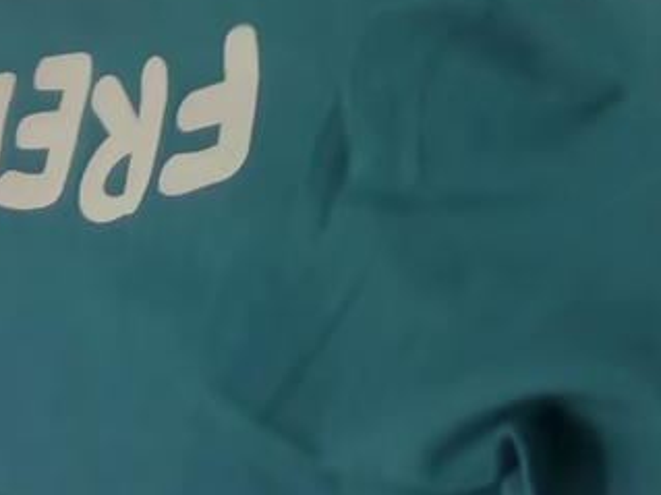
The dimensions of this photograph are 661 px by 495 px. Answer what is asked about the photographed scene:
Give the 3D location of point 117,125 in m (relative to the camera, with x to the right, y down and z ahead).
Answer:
(-0.065, -0.037, 0.378)

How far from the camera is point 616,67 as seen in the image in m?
0.271

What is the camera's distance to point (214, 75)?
35.6 cm

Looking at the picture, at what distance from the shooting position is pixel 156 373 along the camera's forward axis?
1.072 feet

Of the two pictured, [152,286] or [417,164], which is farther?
[152,286]

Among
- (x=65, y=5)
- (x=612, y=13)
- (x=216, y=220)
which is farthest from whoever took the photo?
(x=65, y=5)

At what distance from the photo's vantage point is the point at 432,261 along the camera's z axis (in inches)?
11.15

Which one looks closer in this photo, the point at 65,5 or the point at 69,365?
the point at 69,365

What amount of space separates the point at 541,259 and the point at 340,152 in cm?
6.6

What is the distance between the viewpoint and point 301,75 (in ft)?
1.093

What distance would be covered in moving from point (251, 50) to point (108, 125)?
5.8 cm

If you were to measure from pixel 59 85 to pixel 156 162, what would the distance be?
6.7 cm

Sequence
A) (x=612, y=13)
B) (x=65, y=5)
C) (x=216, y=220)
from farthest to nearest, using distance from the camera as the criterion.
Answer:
(x=65, y=5) > (x=216, y=220) > (x=612, y=13)

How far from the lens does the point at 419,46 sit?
0.991ft

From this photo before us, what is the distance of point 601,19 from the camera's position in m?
0.276

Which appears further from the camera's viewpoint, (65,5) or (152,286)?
(65,5)

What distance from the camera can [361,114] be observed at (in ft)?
1.009

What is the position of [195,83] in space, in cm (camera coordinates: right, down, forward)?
(-3.9, -4.7, 36.1)

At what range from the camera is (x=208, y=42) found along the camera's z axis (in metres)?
0.364

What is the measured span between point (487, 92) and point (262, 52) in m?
0.085

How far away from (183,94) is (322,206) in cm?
7.3

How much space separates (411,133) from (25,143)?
0.163 metres

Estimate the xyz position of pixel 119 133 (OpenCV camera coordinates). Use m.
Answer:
(-0.064, -0.034, 0.376)
